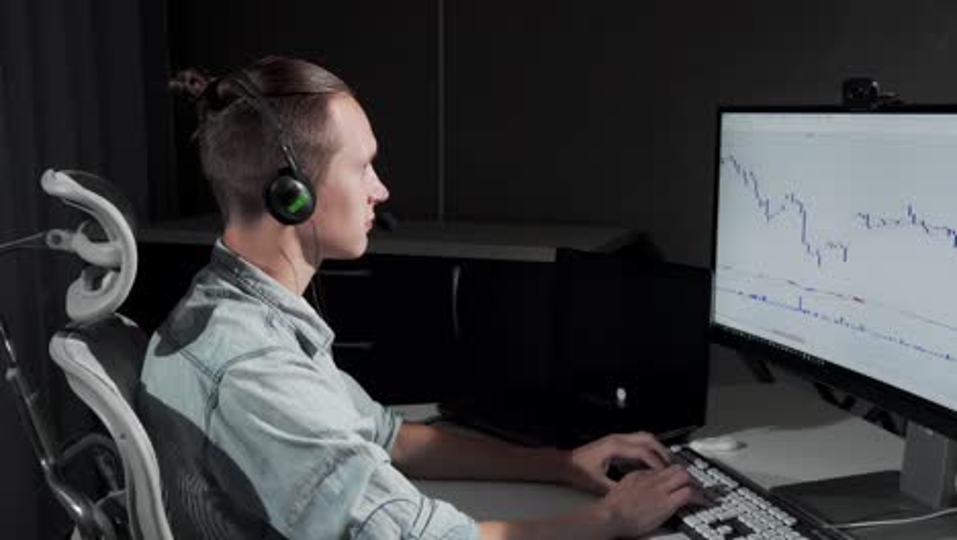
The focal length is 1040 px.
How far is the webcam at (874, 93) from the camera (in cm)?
121.1
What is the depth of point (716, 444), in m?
1.427
